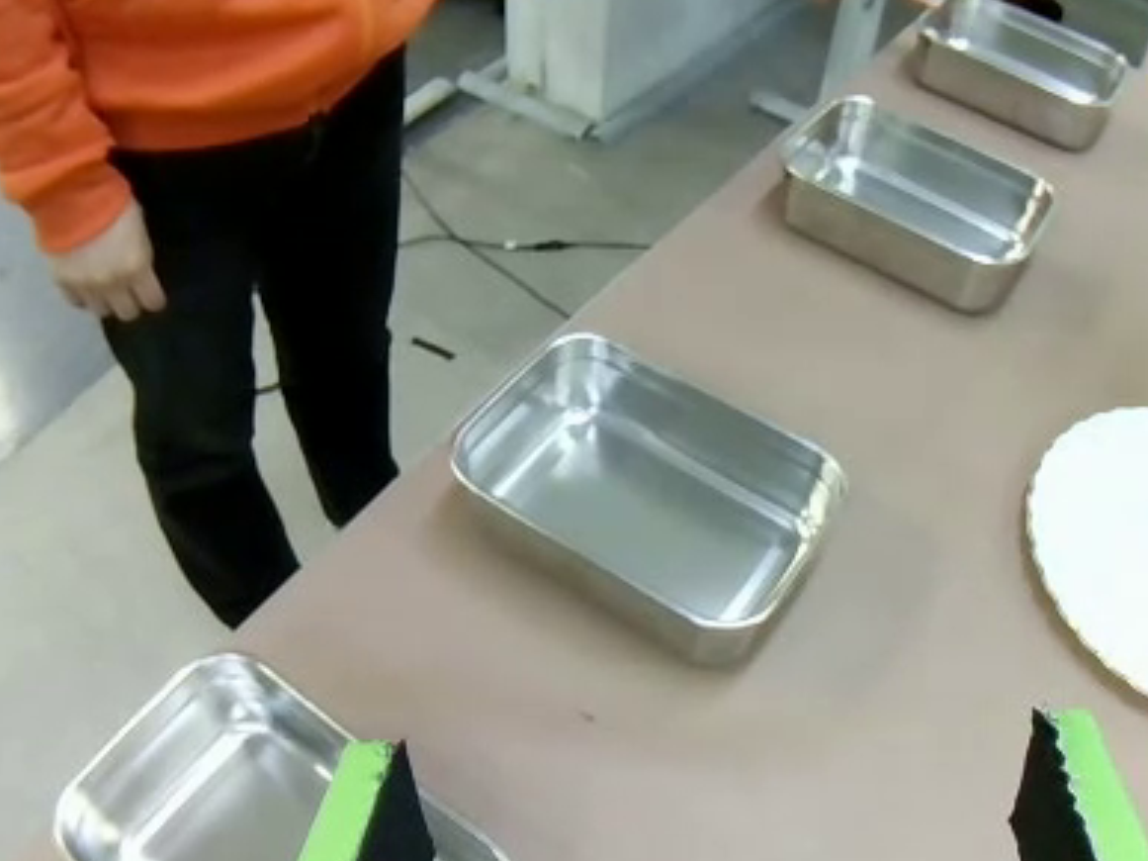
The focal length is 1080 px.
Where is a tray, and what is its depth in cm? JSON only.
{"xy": [683, 512], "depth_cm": 57.7}
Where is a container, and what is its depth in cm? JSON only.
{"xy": [974, 31], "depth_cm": 93.2}
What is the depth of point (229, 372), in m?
0.960
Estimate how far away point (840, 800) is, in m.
0.488
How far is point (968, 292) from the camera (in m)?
0.686
